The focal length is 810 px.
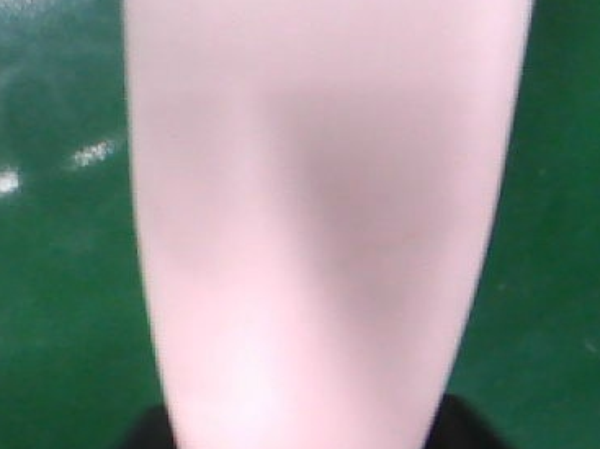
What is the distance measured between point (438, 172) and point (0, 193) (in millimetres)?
84

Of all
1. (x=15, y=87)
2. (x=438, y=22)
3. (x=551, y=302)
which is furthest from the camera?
(x=551, y=302)

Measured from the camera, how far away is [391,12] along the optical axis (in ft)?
0.27

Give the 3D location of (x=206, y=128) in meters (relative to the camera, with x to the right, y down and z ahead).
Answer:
(-0.010, -0.010, 0.087)

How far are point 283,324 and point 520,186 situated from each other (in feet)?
0.24

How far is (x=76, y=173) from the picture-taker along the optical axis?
140 millimetres

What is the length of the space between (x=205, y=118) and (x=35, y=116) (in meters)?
0.06

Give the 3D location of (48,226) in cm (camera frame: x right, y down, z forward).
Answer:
(-4.4, 0.0, 14.3)

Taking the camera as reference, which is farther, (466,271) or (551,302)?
(551,302)

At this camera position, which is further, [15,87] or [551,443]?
[551,443]

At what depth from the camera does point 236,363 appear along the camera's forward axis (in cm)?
9.4

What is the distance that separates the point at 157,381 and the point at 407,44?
9.5cm

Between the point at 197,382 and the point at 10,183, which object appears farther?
the point at 10,183

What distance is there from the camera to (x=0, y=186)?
5.51 inches

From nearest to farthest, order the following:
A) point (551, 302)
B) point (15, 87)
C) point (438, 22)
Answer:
point (438, 22)
point (15, 87)
point (551, 302)

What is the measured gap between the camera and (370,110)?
84mm

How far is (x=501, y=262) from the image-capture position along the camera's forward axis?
151 mm

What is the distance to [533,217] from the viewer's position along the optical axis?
0.15m

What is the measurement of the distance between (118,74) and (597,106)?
0.08 meters

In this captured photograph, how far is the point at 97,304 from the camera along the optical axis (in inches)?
5.85

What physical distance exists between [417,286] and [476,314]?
6.5 cm

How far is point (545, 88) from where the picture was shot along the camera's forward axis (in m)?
0.14

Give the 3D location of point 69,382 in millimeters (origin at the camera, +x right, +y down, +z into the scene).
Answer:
(-44, 30, 153)
